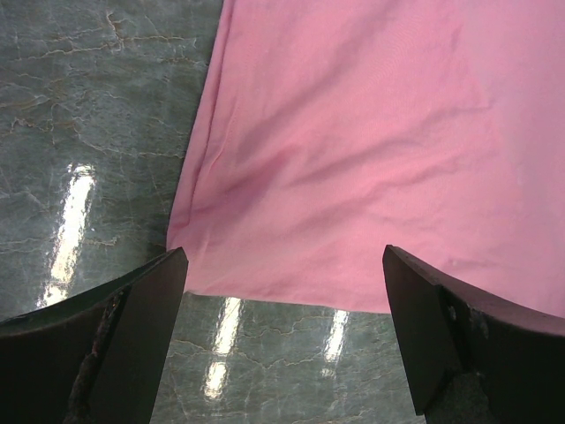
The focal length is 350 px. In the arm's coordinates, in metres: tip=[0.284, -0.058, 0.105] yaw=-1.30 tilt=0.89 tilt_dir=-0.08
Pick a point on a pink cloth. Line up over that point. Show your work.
Pink cloth: at (362, 125)
Spot straight below the gripper: (231, 233)
Offset right in the image: about 0.104 m
Offset up in the image: about 0.079 m
Image right, in the arm's axes = (cos(yaw), sin(yaw)) = (cos(-1.30), sin(-1.30)) = (0.267, -0.964)
Image up, in the arm's axes = (-sin(yaw), cos(yaw)) = (0.964, 0.267)
Move = offset right * image right + offset up * image up = 0.104 * (0.267, -0.964) + 0.079 * (0.964, 0.267) = (0.104, -0.079) m
Goal = tip + move = (0.284, -0.058) + (0.104, -0.079) = (0.388, -0.137) m
Distance to move = sqrt(0.104^2 + (-0.079)^2) = 0.131 m
Already lined up (within 0.02 m)? 0.131 >= 0.02, so no
